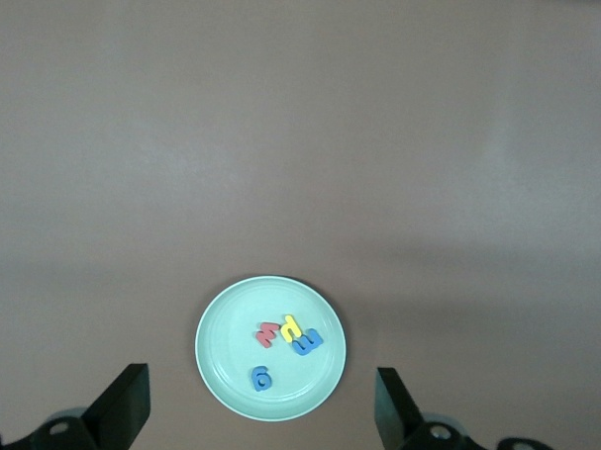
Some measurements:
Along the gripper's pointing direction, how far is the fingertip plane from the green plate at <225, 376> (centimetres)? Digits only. 36
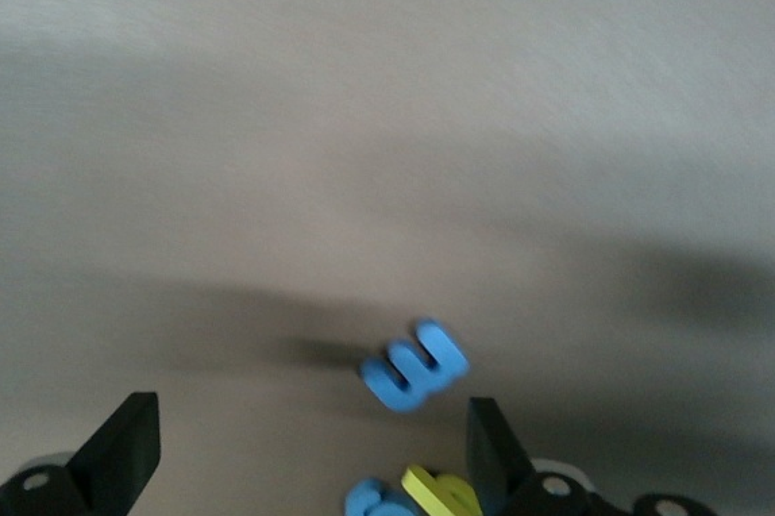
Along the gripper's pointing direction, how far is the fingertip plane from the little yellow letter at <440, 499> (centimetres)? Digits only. 4
